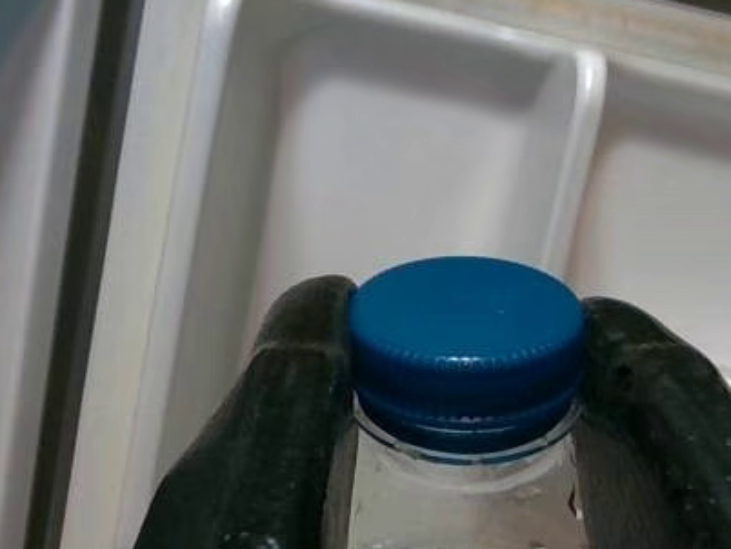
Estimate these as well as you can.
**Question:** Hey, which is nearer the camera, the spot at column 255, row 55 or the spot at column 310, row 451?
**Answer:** the spot at column 310, row 451

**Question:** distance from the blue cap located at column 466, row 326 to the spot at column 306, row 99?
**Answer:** 23.8cm

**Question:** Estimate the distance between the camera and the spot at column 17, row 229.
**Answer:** 35.5cm

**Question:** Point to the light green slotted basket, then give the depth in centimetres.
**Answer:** can't see any light green slotted basket

